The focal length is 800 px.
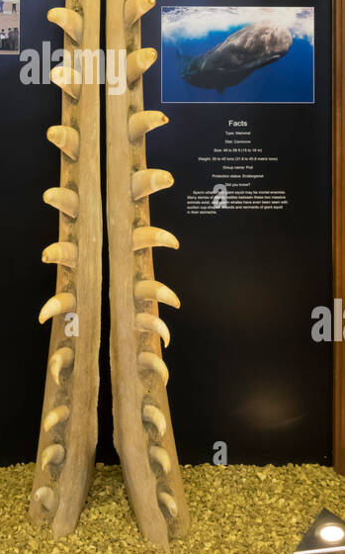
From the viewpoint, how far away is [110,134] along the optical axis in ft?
6.26

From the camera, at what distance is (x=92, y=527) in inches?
82.7

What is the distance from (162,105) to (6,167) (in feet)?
1.56

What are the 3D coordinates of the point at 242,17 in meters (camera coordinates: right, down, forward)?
(0.20, -0.73, 2.20)

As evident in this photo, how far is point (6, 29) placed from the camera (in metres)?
2.12

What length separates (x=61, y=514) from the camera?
2.06 m

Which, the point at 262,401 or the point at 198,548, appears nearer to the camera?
the point at 198,548

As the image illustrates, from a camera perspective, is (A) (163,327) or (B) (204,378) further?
(B) (204,378)

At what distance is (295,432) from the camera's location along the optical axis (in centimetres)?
248

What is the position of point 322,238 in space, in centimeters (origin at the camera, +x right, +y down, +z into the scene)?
(42, -12, 238)

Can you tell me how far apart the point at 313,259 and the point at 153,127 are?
0.71 meters

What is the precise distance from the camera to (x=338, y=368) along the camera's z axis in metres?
2.45

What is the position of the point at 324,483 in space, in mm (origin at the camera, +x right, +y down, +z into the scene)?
(403, 540, 2405)

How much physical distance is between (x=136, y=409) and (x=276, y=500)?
0.51m

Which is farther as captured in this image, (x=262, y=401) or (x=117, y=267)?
(x=262, y=401)

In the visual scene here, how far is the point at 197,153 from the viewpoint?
228 centimetres

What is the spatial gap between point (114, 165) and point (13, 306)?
1.98ft

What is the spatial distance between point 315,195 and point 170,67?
0.55m

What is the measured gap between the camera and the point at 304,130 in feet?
7.56

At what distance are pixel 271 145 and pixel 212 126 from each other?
0.58 ft

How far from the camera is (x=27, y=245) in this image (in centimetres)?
226
